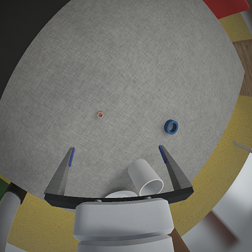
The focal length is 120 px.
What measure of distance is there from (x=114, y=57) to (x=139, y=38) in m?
0.103

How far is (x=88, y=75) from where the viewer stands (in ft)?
0.965

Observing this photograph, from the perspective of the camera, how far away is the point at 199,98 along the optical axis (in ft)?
1.385

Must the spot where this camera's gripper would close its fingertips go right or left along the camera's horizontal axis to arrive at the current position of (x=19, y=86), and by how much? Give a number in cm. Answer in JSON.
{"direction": "left", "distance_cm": 28.0}

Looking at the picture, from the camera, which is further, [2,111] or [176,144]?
[176,144]

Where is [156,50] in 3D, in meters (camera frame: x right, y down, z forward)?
(0.101, -0.229, 0.328)

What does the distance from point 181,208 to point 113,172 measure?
2448mm

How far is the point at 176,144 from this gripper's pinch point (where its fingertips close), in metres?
0.366

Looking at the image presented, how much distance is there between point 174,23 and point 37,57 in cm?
46.0

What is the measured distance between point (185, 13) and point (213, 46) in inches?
7.56

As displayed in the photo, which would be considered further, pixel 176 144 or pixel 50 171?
pixel 176 144

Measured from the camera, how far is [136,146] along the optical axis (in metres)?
0.390

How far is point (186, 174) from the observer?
51.6cm

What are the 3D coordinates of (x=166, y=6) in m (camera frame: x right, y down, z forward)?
(0.171, -0.436, 0.290)

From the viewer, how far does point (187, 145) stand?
460mm

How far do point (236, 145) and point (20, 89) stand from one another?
3.092 metres

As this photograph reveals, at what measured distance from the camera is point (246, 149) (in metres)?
1.574

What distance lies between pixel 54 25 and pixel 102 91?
24.4cm

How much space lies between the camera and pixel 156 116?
15.07 inches

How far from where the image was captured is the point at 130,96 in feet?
1.123

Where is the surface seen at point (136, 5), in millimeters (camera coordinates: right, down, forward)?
(50, -386, 267)

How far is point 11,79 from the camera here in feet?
0.738

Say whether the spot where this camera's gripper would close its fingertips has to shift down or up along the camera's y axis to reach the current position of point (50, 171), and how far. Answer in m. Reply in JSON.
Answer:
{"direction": "down", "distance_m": 0.127}

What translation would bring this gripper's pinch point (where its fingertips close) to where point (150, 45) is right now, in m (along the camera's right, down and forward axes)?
(0.090, -0.263, 0.184)
